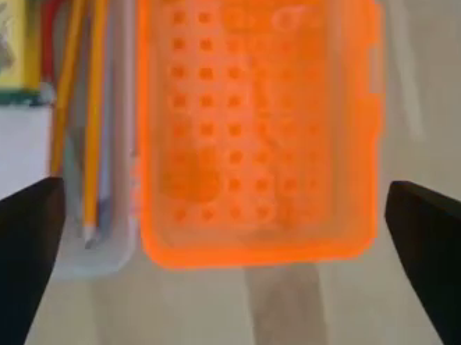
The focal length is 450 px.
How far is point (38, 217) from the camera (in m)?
0.093
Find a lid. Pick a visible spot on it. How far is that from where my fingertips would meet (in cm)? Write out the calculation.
Where the fingertips would meet: at (226, 210), depth ≈ 10.9 cm
Lid: at (261, 102), depth ≈ 28.1 cm
Forward = object depth - fingertip depth = 28.1 - 10.9 = 17.2 cm
Right of the fingertips ≈ 3.8 cm
Down from the fingertips ≈ -3.8 cm
Total distance = √(forward² + right² + down²) = √(17.2² + 3.8² + (-3.8)²) = 18.0 cm
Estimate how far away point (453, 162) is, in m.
0.308
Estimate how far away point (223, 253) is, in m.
0.253
